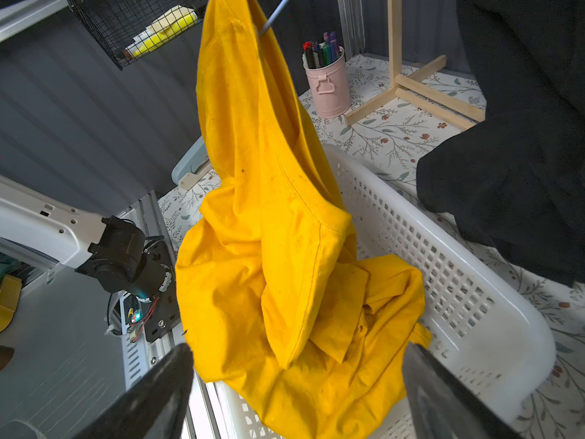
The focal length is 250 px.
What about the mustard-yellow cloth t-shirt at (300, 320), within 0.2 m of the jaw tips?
yes
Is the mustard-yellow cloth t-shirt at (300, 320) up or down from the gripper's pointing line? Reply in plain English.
It's down in the gripper's frame.
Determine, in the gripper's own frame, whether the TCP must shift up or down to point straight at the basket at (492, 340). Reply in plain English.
You'd move down.
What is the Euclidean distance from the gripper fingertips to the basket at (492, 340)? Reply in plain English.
That's about 0.225 m.
